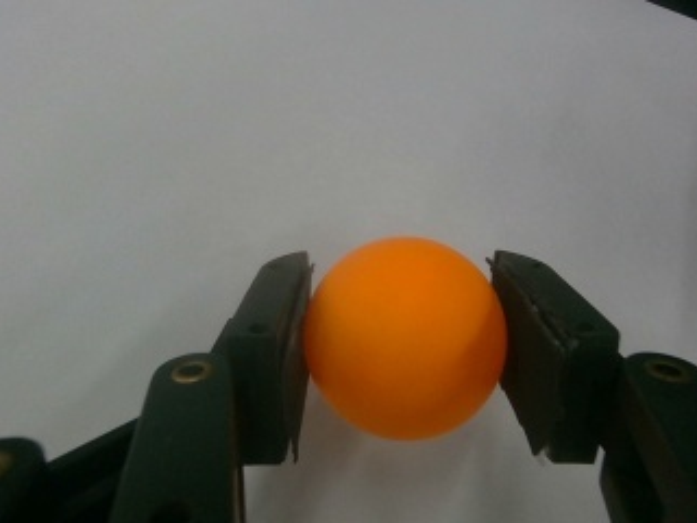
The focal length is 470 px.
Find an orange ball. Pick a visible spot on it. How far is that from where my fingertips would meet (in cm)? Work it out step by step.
Where the fingertips would meet: at (395, 293), depth ~ 11.4 cm
Orange ball: at (404, 321), depth ~ 7.0 cm
Ahead = object depth - fingertip depth = 7.0 - 11.4 = -4.4 cm
Right of the fingertips ~ -0.2 cm
Down from the fingertips ~ 0.1 cm
Straight-line distance = sqrt(ahead**2 + right**2 + down**2) = sqrt((-4.4)**2 + (-0.2)**2 + 0.1**2) = 4.4 cm
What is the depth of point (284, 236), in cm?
14.8
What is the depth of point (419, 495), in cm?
11.4
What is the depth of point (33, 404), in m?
0.111
